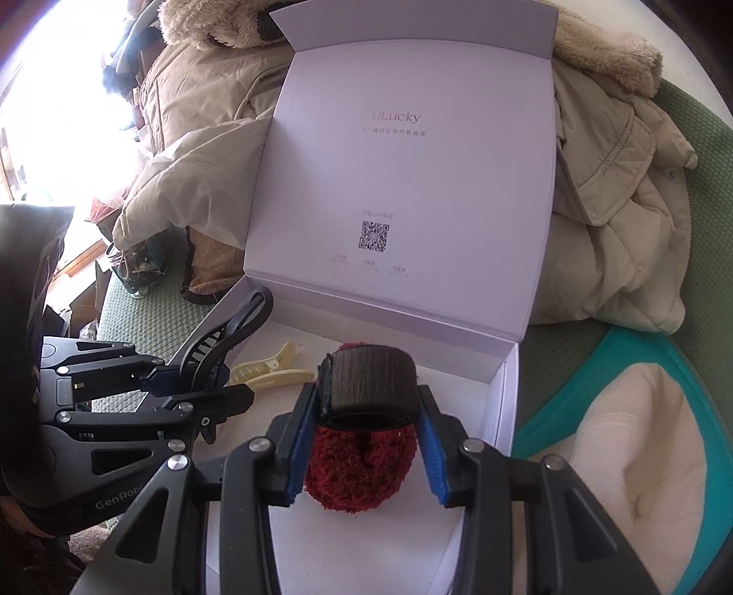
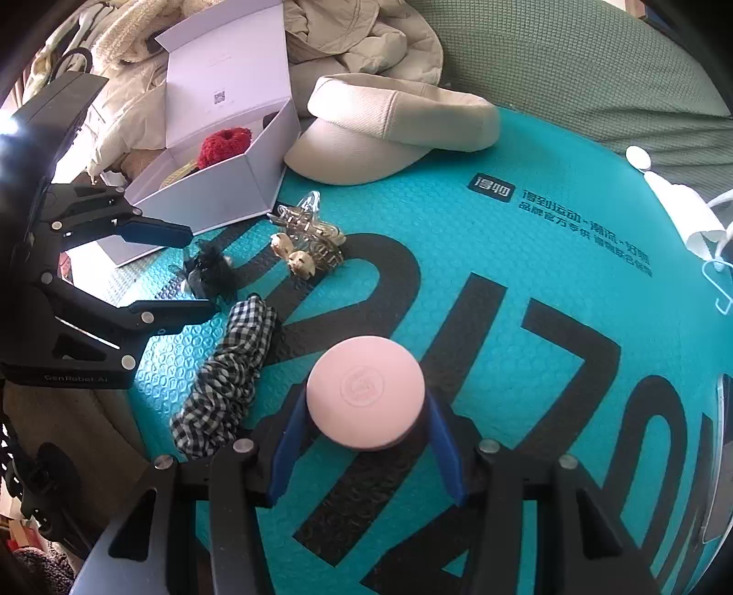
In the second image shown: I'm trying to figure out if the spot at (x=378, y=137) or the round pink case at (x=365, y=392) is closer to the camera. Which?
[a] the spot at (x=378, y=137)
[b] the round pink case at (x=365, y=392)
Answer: [b]
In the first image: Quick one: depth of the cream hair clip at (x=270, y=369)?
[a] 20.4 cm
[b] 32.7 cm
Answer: [a]
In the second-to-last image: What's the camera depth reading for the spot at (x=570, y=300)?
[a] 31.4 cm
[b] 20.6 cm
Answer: [b]
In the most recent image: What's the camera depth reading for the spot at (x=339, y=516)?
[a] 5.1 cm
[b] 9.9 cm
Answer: [b]
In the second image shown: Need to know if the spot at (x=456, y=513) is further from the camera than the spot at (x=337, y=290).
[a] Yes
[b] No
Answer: [b]
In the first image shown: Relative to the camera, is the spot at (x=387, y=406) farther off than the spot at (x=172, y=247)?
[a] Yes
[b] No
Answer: [b]
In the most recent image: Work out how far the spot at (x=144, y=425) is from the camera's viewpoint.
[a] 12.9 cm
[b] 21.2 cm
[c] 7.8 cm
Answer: [a]
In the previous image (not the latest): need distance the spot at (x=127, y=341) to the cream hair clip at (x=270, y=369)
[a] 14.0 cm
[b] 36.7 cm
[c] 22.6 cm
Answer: [c]
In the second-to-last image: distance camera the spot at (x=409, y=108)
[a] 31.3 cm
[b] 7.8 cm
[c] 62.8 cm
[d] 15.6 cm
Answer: [d]
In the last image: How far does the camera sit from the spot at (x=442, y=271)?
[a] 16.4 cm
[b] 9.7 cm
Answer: [a]
